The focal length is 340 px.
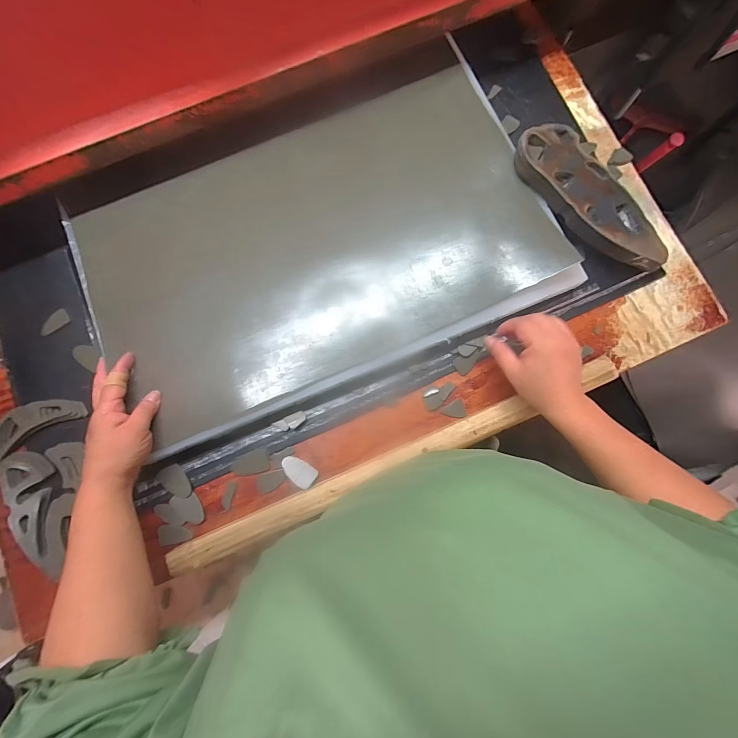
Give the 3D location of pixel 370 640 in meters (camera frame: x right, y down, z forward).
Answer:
(0.001, 0.136, 0.168)

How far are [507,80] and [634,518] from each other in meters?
0.630

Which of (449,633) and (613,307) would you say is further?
(613,307)

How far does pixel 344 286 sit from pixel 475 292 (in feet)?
0.538

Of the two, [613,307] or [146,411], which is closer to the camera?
[146,411]

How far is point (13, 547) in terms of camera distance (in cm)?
41.3

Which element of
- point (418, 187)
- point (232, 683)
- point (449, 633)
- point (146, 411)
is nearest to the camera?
point (449, 633)

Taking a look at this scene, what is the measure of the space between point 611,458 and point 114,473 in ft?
1.643

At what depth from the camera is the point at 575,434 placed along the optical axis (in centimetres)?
34.9

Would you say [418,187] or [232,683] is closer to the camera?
[232,683]

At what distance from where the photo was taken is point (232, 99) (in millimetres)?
396

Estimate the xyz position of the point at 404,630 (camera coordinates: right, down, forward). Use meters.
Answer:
(0.018, 0.131, 0.168)

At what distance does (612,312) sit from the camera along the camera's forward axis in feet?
1.531

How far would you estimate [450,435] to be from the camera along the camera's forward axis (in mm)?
410

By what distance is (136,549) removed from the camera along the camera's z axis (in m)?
0.339

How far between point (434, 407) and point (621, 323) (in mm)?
288

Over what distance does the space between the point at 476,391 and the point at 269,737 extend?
1.213 feet

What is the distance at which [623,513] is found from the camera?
0.653 feet

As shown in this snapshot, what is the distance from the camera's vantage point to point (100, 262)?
42.5 cm

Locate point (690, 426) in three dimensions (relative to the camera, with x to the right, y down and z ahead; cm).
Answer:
(110.7, 19.9, 115.7)

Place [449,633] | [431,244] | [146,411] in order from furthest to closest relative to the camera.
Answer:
[431,244], [146,411], [449,633]

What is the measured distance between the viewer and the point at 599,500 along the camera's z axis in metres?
0.208

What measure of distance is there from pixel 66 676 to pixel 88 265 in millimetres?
424
